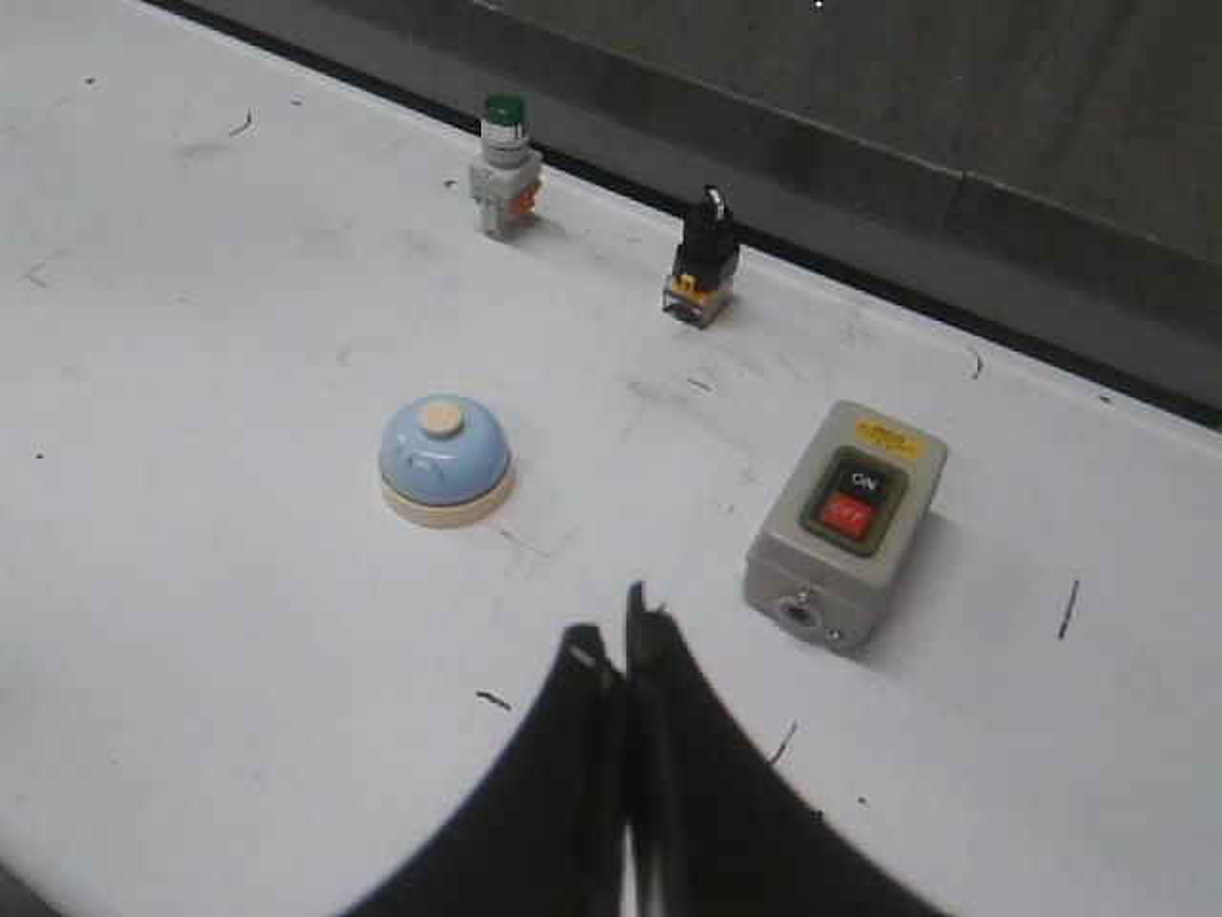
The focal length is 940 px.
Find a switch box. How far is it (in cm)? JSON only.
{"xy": [833, 543], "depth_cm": 37.7}
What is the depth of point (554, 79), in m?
0.589
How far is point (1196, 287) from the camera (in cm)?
46.5
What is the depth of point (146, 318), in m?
0.508
